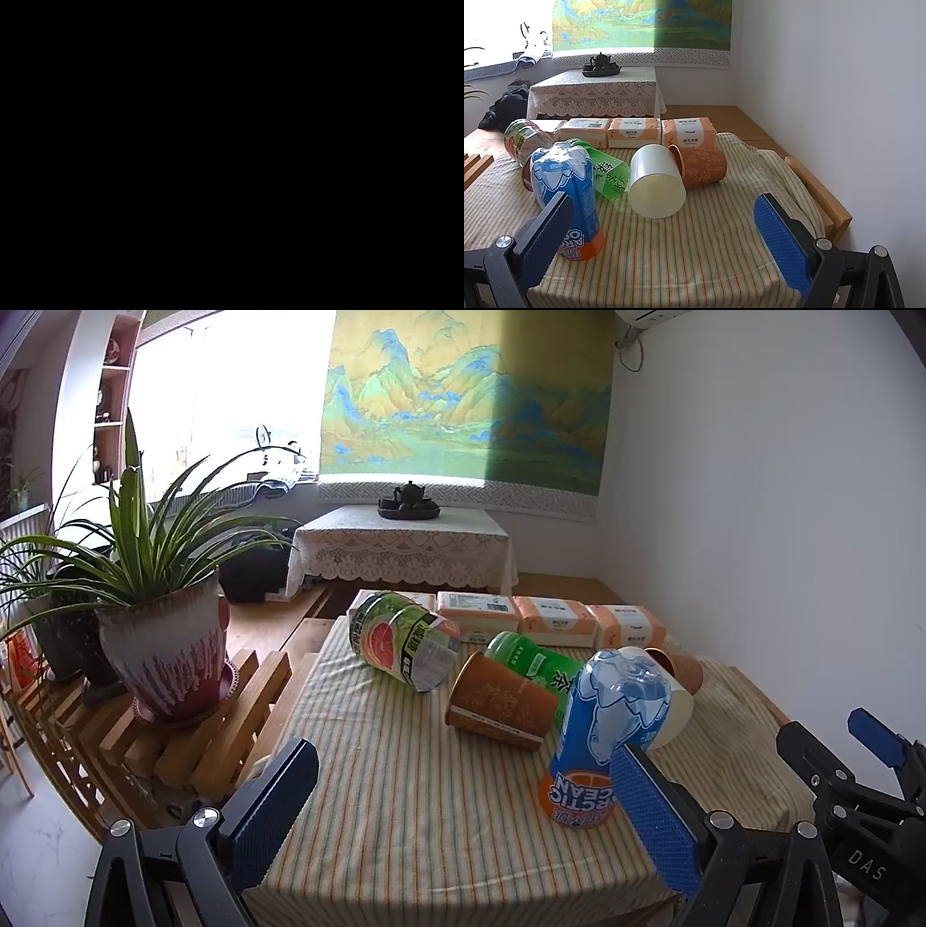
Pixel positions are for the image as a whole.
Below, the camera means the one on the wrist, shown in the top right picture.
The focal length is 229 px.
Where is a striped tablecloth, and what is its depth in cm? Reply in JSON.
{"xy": [699, 243], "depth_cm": 25.3}
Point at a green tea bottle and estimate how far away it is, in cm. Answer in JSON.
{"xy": [607, 175], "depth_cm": 30.4}
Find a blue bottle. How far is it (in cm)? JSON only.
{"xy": [581, 200], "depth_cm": 19.9}
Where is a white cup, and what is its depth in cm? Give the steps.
Location: (656, 182)
Endpoints: (627, 190), (680, 173)
Size in the image = sqrt((680 - 627)^2 + (190 - 173)^2) = 56 px
Actual size: about 7.0 cm
Depth = focal length * actual size / size in the image = 229 * 7.0 / 56 = 28.6 cm
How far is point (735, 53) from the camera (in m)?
1.770
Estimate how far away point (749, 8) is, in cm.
148.9
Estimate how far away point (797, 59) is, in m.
1.013
